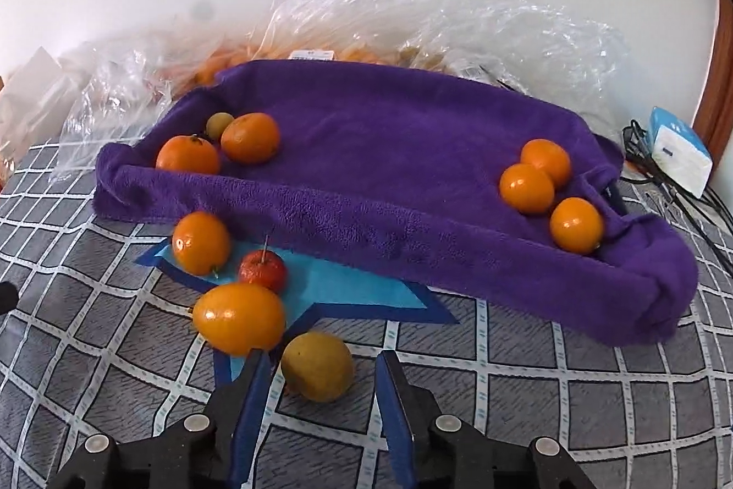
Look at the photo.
Question: The matte yellowish round fruit near [317, 361]: how wide in centimeters?
Answer: 2.8

Question: How far into the scene is the shiny orange near [577, 224], counting from the camera in centimeters?
Answer: 14.7

Question: Which object has the greater depth, the matte yellowish round fruit near [317, 361] or the towel near [390, 162]?
Answer: towel

